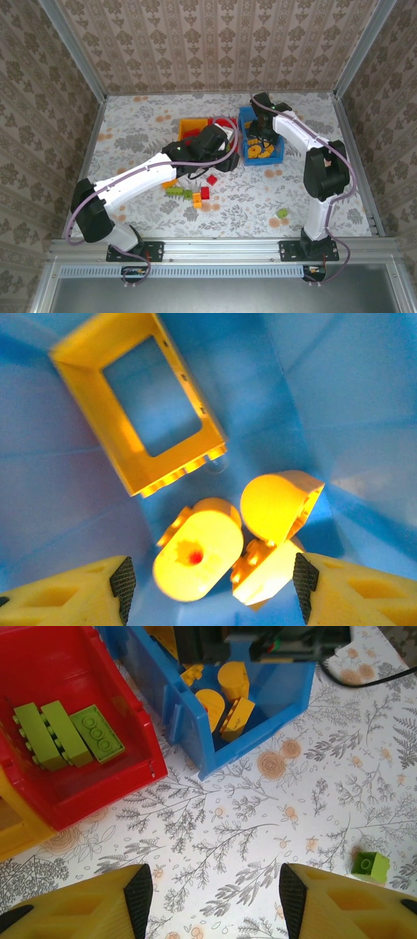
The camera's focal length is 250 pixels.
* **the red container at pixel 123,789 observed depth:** 25.3 centimeters.
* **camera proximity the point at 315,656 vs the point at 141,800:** The point at 315,656.
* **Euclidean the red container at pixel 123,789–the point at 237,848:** 14.5 centimeters.
